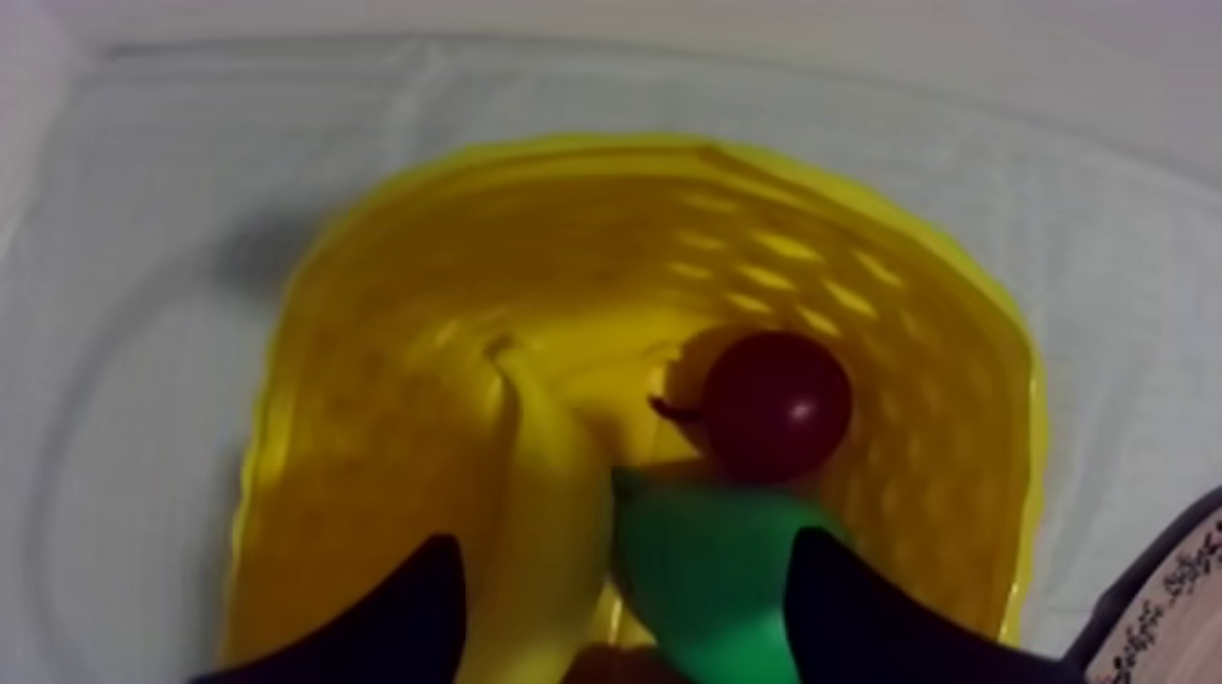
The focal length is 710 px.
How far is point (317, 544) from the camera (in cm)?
17.9
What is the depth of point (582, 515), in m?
0.243
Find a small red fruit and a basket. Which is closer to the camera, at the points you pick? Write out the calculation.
Small red fruit: at (779, 404), depth: about 22.9 cm
Basket: at (364, 364), depth: about 19.5 cm
Depths: 19.5 < 22.9
Answer: basket
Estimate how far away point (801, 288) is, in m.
0.223
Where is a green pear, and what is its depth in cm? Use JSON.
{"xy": [710, 573], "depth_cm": 20.7}
